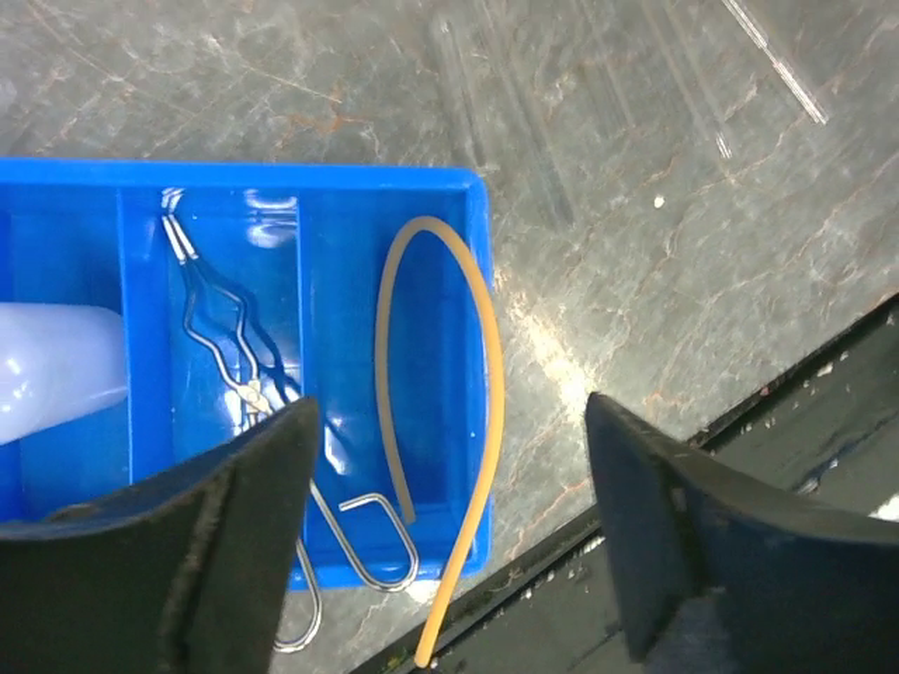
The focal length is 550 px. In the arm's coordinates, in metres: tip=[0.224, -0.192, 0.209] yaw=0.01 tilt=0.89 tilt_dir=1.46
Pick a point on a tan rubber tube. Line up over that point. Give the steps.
Tan rubber tube: at (493, 378)
Going straight down, the gripper lands at: (409, 371)
Gap right in the picture: about 0.033 m
Gap up in the picture: about 0.002 m
Picture right, in the arm's axes = (cos(yaw), sin(yaw)) = (cos(0.01), sin(0.01)) = (1.000, 0.010)
Picture up, in the arm's axes = (-sin(yaw), cos(yaw)) = (-0.010, 1.000)
Move = gap right * picture right + gap up * picture up = 0.033 * (1.000, 0.010) + 0.002 * (-0.010, 1.000) = (0.033, 0.002) m
Goal = tip + move = (0.224, -0.192) + (0.033, 0.002) = (0.257, -0.190) m
Distance to move = sqrt(0.033^2 + 0.002^2) = 0.033 m
Lined up before moving (within 0.02 m)? 0.033 >= 0.02, so no
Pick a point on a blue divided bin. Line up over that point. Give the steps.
Blue divided bin: at (281, 183)
Going straight down, the gripper lands at: (409, 371)
Gap right in the picture: about -0.062 m
Gap up in the picture: about 0.091 m
Picture right, in the arm's axes = (cos(yaw), sin(yaw)) = (cos(0.01), sin(0.01)) = (1.000, 0.010)
Picture up, in the arm's axes = (-sin(yaw), cos(yaw)) = (-0.010, 1.000)
Move = gap right * picture right + gap up * picture up = -0.062 * (1.000, 0.010) + 0.091 * (-0.010, 1.000) = (-0.063, 0.090) m
Goal = tip + move = (0.224, -0.192) + (-0.063, 0.090) = (0.161, -0.102) m
Distance to move = sqrt((-0.063)^2 + 0.090^2) = 0.110 m
Lined up before moving (within 0.02 m)? 0.110 >= 0.02, so no
